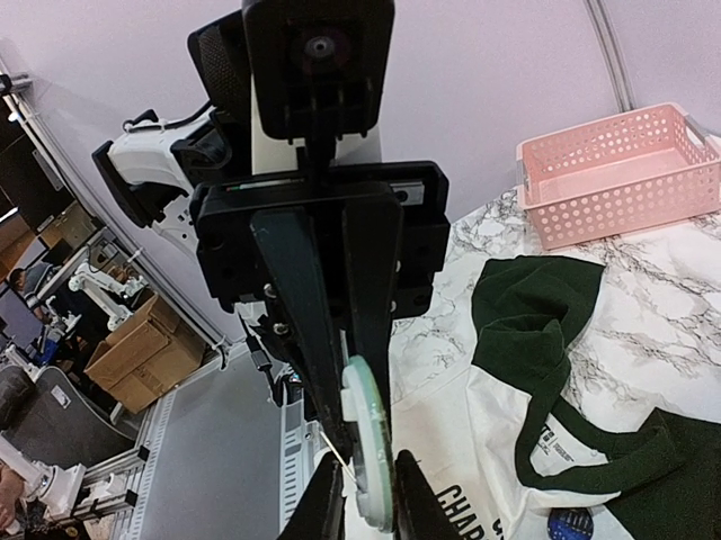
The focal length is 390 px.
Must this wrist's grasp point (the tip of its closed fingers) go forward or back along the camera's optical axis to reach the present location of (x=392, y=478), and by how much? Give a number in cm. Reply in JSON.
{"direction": "back", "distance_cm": 2.1}

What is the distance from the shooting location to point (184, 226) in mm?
433

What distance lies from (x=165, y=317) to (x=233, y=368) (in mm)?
198

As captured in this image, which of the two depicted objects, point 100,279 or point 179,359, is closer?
point 179,359

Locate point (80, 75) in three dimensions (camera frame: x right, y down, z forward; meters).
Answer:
(-0.501, -0.343, 0.497)

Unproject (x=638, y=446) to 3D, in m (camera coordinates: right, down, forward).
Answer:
(0.226, 0.146, 0.235)

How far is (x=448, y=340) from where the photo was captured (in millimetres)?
480

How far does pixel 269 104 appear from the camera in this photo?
0.307 ft

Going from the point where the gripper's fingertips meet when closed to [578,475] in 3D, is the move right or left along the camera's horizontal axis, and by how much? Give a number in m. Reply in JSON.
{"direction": "right", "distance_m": 0.161}

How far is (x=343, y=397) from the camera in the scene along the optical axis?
0.285ft

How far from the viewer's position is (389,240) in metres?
0.118

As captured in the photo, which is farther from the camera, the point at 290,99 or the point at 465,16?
the point at 465,16

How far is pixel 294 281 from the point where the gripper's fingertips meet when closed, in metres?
0.055

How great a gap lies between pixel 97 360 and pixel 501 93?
109.5cm

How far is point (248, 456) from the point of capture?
0.526m

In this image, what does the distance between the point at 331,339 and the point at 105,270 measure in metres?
1.326

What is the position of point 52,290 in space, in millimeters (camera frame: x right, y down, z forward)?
(-773, 56, 744)

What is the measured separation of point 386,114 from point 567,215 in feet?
1.119

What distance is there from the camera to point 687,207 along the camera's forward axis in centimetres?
36.6

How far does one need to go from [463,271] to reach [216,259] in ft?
1.565

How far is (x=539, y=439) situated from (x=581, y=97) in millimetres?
668

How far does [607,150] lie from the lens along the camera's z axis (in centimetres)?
53.4

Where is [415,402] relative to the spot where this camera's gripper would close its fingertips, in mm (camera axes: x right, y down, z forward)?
(61, 104, 336)

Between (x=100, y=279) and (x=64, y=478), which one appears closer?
(x=64, y=478)

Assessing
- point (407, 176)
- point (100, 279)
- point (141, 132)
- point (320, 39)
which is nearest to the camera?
point (320, 39)

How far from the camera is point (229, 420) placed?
0.617m

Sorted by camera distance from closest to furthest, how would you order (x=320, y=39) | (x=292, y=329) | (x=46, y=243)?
(x=320, y=39) < (x=292, y=329) < (x=46, y=243)
